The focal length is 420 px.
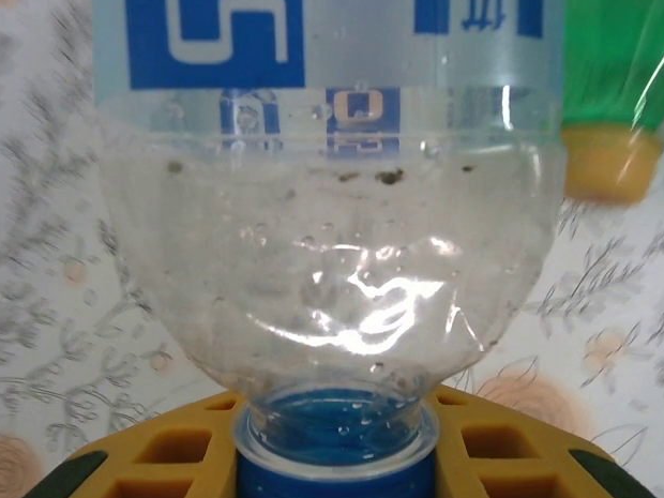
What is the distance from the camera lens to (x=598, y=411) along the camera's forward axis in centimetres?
15.9

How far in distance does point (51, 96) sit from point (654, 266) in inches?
10.23

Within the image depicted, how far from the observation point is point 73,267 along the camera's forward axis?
18.2 cm

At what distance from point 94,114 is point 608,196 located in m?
0.201

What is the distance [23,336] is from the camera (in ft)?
0.601

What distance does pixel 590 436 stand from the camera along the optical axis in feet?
0.521

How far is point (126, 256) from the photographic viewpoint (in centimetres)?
17.9

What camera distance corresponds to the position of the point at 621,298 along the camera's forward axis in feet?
0.524

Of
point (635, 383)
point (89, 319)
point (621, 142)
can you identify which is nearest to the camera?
point (621, 142)

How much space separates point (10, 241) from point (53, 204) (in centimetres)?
2.6

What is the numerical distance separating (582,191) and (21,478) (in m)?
0.247

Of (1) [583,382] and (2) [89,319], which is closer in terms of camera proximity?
(1) [583,382]

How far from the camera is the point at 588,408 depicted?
15.9 cm

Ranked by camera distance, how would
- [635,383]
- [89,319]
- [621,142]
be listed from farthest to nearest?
1. [89,319]
2. [635,383]
3. [621,142]

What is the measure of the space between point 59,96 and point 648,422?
0.904 ft

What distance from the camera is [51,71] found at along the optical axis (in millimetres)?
186

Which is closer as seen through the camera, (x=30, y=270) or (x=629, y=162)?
(x=629, y=162)

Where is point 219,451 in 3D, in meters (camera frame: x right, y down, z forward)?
(-0.017, 0.031, 0.065)

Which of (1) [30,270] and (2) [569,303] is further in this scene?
(1) [30,270]

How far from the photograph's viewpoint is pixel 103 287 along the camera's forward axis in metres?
0.180

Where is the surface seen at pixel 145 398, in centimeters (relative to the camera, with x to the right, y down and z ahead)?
(-7.9, 6.4, 17.7)

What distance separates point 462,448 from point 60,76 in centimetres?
21.5

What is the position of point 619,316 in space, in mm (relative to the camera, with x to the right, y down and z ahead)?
(109, 26, 160)
